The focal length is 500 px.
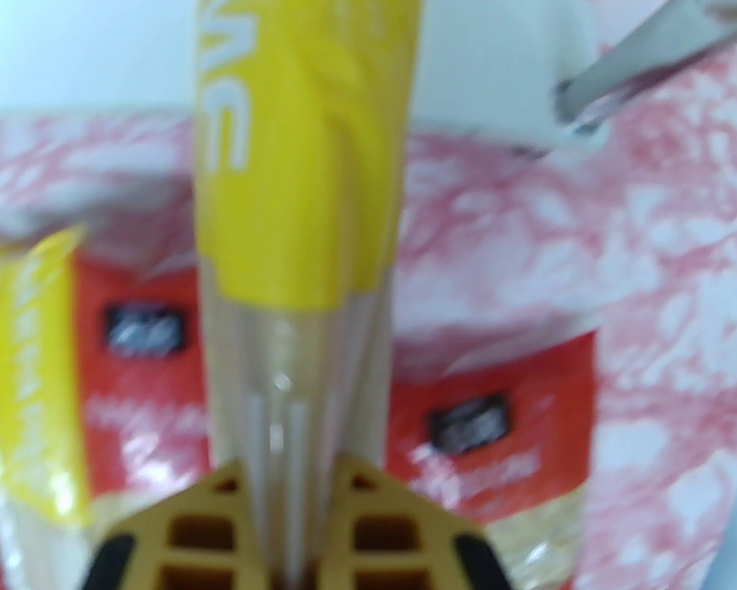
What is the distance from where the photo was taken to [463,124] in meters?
0.213

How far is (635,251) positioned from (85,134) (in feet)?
1.186

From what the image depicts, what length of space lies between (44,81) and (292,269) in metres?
0.223

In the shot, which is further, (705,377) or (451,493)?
(705,377)

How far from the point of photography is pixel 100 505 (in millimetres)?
190

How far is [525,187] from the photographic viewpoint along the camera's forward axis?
0.283 metres

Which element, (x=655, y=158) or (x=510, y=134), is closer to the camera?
(x=510, y=134)

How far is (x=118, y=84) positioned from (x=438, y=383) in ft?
0.703

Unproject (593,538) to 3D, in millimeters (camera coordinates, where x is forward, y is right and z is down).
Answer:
(294, 170, 180)

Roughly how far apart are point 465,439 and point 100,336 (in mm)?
172

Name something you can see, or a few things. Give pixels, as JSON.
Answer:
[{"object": "yellow spaghetti pack", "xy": [307, 109]}]

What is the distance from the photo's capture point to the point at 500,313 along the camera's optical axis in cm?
28.1

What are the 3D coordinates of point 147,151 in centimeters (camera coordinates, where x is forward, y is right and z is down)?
(25.8, -12.7, -8.3)

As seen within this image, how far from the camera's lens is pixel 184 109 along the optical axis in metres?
0.202

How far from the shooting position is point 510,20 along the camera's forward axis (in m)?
0.215

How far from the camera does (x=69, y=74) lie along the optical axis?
19.1 centimetres

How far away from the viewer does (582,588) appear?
0.295 metres

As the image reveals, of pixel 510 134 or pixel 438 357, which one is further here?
pixel 438 357
